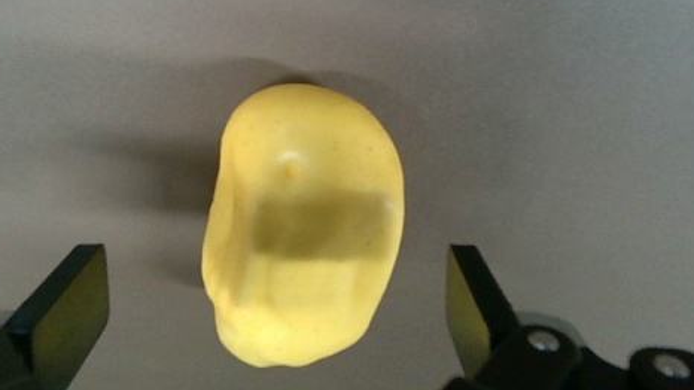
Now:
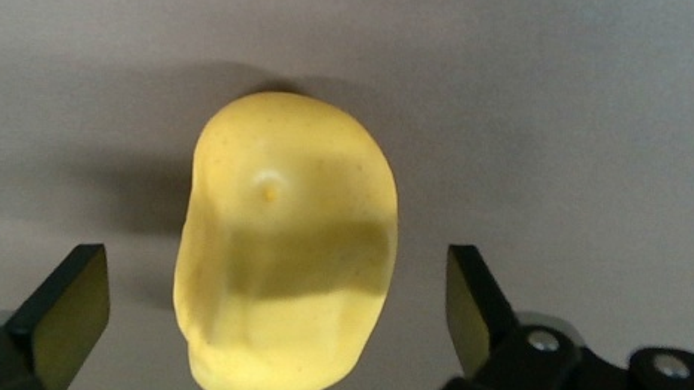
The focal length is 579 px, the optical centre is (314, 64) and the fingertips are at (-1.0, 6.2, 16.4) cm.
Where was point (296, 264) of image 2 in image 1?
[315, 233]
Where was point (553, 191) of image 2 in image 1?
[547, 177]
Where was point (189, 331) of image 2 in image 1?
[218, 295]
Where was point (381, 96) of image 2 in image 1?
[389, 88]
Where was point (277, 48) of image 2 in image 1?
[295, 45]
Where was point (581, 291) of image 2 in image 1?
[576, 273]
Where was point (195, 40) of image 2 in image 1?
[221, 38]
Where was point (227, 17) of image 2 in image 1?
[250, 17]
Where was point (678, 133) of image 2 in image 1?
[661, 123]
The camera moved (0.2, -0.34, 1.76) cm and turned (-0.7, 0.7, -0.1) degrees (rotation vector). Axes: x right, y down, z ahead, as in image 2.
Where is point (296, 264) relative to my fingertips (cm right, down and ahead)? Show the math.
Match in image 1: (315, 233)
Lens distortion: small
With the camera's turn undone = (315, 233) rotated by (0.7, -0.7, 0.1) degrees = (308, 225)
Parallax in y = 225 - 264 = -39 px
Pixels from centre = 225 - 64 = 161 px
Depth = (focal length * move down - pixels from centre * move ahead) / parallax = (579 * (-0.34) - 161 * 1.76) / (-39) = (-196.86 - 283.36) / (-39) = -480.22 / (-39) = 12.3 cm
Right of the camera = (x - centre x) * depth / focal length = (296 - 314) * 12.3 / 579 = -0.4 cm
Down from the camera = (y - centre y) * depth / focal length = (264 - 64) * 12.3 / 579 = 4.2 cm
From the fingertips = (right, down, depth) - fingertips = (-0.4, 4.2, 12.3) - (-1.0, 6.2, 16.4) = (0.6, -2.0, -4.1) cm
If I closed now, would that point be between the fingertips? no
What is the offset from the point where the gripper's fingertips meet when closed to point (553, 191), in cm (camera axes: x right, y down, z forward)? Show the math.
Match in image 1: (547, 177)
Lens distortion: small
With the camera's turn undone = (547, 177) rotated by (0.7, -0.7, 0.1) degrees = (538, 170)
Parallax in y = 170 - 191 = -21 px
Pixels from centre = 170 - 64 = 106 px
Depth = (focal length * move down - pixels from centre * move ahead) / parallax = (579 * (-0.34) - 106 * 1.76) / (-21) = (-196.86 - 186.56) / (-21) = -383.42 / (-21) = 18.3 cm
Right of the camera = (x - centre x) * depth / focal length = (553 - 314) * 18.3 / 579 = 7.6 cm
Down from the camera = (y - centre y) * depth / focal length = (191 - 64) * 18.3 / 579 = 4.0 cm
From the fingertips = (right, down, depth) - fingertips = (7.6, 4.0, 18.3) - (-1.0, 6.2, 16.4) = (8.6, -2.2, 1.9) cm
If I closed now, would that point be between the fingertips? no
